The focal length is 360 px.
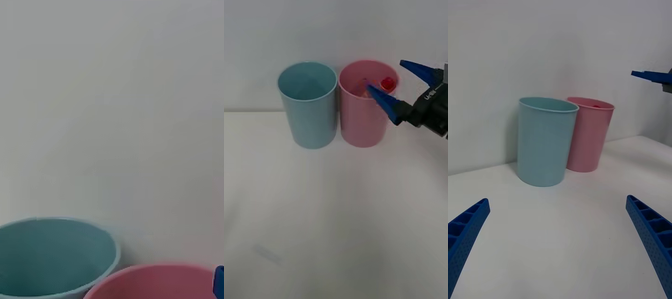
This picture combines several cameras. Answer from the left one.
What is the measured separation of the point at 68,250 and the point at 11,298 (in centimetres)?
14.6

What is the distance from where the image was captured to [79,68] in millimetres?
414

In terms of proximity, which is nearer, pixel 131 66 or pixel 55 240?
pixel 131 66

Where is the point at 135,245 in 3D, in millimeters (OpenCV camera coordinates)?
(27, 111, 412)

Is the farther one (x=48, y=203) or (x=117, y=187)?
(x=48, y=203)

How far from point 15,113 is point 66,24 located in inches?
6.37

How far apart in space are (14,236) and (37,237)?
0.029 m

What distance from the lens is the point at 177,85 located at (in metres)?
0.340

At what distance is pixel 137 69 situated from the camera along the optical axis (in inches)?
14.34

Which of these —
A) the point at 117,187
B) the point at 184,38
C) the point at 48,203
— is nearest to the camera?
the point at 184,38

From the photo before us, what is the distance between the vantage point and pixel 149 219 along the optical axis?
0.392 metres

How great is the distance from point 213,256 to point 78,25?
279 mm

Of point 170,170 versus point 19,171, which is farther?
point 19,171

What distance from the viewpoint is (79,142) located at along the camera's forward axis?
17.27 inches

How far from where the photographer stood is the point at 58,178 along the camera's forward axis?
48.2cm

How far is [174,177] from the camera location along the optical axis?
1.182ft

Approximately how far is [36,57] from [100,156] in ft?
0.507

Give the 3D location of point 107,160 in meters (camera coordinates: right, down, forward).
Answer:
(-0.006, 0.013, 0.415)

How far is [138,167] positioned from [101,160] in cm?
5.2

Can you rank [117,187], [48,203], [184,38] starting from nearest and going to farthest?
[184,38]
[117,187]
[48,203]

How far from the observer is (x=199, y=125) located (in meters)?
0.332

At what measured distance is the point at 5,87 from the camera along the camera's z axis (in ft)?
1.703

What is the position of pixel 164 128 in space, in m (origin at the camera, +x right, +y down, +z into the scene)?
(0.050, -0.020, 0.358)
